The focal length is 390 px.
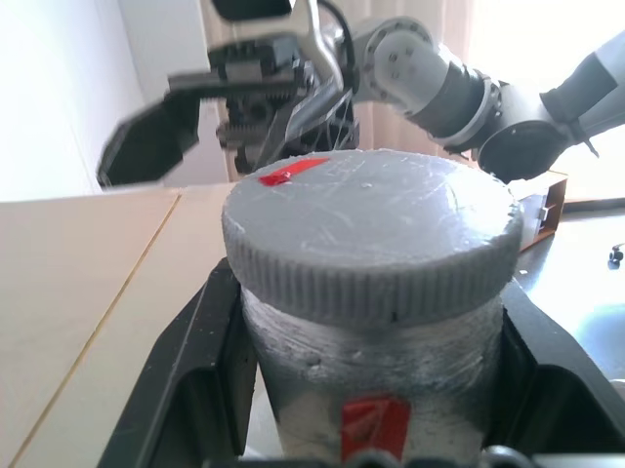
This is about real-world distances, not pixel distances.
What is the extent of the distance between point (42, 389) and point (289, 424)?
32.0 cm

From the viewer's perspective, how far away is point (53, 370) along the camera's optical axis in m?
0.32

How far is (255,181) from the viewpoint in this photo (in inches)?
2.88

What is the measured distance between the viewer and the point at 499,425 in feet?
0.23

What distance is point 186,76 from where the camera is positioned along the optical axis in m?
0.18

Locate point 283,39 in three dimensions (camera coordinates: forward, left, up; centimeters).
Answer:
(16.8, 1.3, 8.6)

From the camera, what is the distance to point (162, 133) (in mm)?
171

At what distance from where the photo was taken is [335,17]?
8.66 inches

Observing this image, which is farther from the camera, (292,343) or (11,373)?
(11,373)

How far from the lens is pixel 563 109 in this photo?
0.978 feet

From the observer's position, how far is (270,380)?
7.0 centimetres

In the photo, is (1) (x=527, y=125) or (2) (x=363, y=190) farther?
(1) (x=527, y=125)

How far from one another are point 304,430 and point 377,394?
0.02m

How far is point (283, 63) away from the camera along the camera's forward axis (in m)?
0.17

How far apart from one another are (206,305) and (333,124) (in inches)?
4.89

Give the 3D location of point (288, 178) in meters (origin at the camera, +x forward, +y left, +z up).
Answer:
(0.072, 0.005, 0.010)

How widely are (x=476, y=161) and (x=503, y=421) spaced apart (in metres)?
0.31

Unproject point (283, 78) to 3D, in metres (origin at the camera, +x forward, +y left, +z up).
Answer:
(0.169, 0.013, 0.069)

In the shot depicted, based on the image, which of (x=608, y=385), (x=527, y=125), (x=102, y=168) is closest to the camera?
(x=608, y=385)

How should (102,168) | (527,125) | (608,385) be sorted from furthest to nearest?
(527,125), (102,168), (608,385)

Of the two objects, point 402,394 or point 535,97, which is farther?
point 535,97
